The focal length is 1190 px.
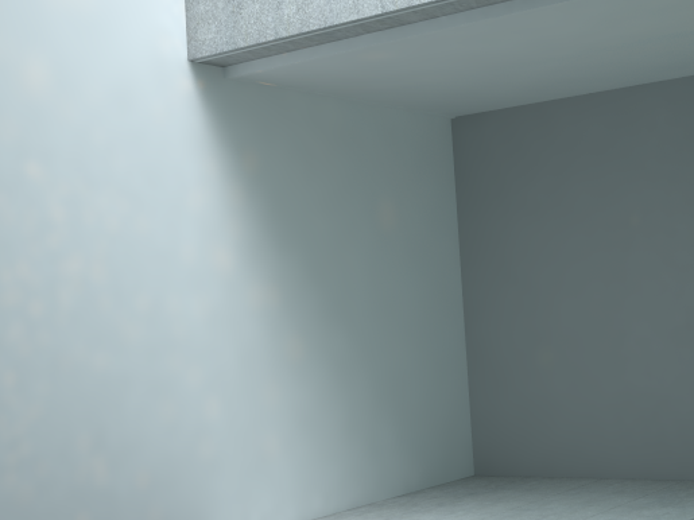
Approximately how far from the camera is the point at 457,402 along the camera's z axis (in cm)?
655

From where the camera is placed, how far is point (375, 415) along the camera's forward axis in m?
5.98

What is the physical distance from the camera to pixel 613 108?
6.08m

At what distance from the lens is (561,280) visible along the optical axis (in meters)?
6.27

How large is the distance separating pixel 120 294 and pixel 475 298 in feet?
7.96

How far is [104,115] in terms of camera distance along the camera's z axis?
15.7ft

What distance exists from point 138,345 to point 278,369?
0.82 m

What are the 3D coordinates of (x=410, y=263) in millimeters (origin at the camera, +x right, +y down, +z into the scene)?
(336, 17, 6303)

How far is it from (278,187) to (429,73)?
0.87 m

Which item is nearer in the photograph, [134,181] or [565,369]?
[134,181]

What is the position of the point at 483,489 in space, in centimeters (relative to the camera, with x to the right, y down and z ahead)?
(69, 116, 606)

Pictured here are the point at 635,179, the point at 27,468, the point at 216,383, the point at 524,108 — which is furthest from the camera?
the point at 524,108

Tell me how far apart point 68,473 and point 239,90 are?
1.84 meters

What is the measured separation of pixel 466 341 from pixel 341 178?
133cm

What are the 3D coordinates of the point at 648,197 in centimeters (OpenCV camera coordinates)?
(153, -32, 595)

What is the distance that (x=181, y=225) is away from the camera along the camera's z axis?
5.06m

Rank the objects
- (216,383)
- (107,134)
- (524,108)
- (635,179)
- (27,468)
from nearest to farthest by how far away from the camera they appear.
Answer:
(27,468), (107,134), (216,383), (635,179), (524,108)

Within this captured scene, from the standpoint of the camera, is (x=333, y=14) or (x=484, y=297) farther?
(x=484, y=297)

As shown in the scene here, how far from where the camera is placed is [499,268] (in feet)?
21.4

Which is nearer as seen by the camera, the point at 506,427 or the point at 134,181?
the point at 134,181

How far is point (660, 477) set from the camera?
592cm

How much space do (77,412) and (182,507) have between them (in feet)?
2.17

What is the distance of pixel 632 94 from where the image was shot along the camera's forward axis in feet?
19.7
